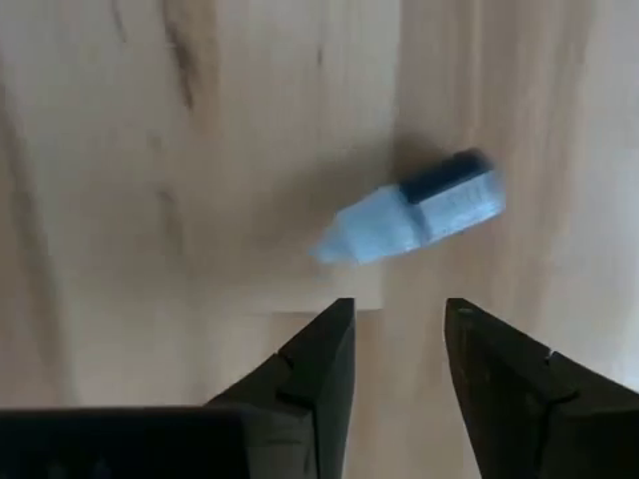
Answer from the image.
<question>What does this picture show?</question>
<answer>A small pale object with a pointed end and a dark patch lies on a wooden surface, with two black gripper fingers at the bottom of the view.</answer>
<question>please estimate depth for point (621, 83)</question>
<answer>11.6 centimetres</answer>
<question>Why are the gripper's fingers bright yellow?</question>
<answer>They aren't yellow; the gripper's fingers are black.</answer>
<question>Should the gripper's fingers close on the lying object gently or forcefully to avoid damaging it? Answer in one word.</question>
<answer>Gently</answer>
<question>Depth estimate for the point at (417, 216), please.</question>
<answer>10.0 centimetres</answer>
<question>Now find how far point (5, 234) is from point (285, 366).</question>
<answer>8.5 centimetres</answer>
